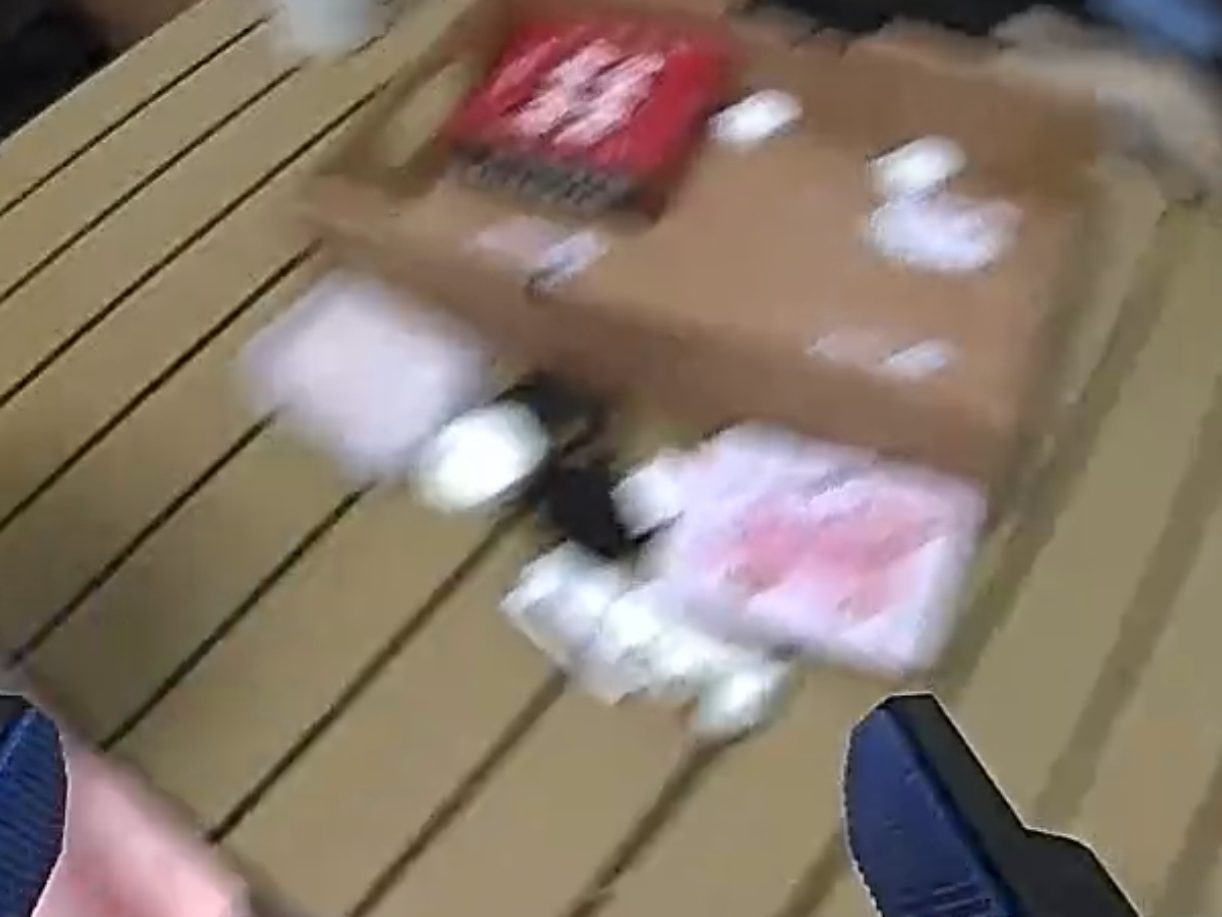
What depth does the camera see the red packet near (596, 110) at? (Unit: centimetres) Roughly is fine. 59 centimeters.
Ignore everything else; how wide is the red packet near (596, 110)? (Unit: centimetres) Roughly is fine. 12 centimeters.
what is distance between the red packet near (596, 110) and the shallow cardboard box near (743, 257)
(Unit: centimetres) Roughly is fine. 10 centimeters.
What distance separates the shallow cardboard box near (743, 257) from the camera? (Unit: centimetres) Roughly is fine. 56 centimeters.
